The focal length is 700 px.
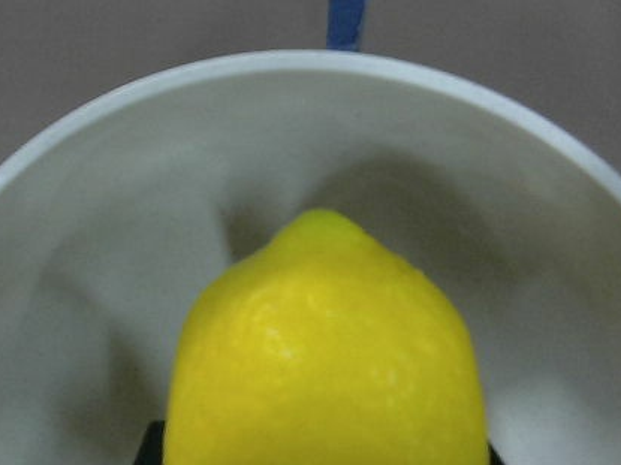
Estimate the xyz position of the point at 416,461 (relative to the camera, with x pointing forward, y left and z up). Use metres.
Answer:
(0.115, -0.017, -0.037)

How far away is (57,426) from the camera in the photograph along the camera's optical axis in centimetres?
16.3

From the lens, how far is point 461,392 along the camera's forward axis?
0.411 feet

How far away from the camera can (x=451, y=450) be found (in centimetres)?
11.8

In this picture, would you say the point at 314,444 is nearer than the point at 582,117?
Yes

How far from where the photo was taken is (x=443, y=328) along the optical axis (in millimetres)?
129

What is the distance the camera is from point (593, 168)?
11.3cm

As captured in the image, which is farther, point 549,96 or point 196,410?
point 549,96

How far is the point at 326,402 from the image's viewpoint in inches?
4.53

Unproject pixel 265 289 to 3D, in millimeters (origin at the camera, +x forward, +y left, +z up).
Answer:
(124, 8, -10)

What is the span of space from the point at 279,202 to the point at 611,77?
9.1 centimetres

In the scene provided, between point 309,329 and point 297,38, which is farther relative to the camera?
point 297,38

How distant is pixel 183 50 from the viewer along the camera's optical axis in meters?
0.18

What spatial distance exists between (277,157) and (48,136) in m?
0.06

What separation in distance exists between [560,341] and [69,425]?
0.12 m

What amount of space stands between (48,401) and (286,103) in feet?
0.30

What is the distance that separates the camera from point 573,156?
113 mm

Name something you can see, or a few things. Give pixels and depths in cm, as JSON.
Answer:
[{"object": "lemon", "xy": [322, 399], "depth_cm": 11.5}]
